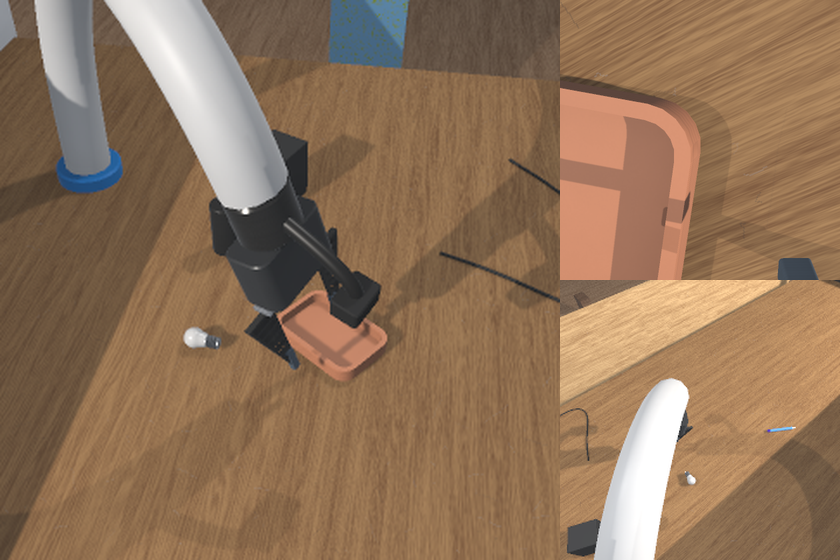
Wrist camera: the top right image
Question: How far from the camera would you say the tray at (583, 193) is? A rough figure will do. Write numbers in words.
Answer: one hundred seventy millimetres

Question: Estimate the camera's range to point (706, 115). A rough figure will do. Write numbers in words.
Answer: one hundred fifty-eight millimetres

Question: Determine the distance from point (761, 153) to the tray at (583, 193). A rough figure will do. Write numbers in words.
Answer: sixty-eight millimetres

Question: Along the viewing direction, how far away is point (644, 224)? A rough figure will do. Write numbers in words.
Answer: one hundred sixty-eight millimetres

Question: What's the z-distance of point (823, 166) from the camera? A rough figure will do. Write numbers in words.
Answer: one hundred fifty-three millimetres

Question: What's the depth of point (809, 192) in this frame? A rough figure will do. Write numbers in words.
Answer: one hundred fifty-six millimetres

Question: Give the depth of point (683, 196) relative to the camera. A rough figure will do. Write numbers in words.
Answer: one hundred forty-eight millimetres

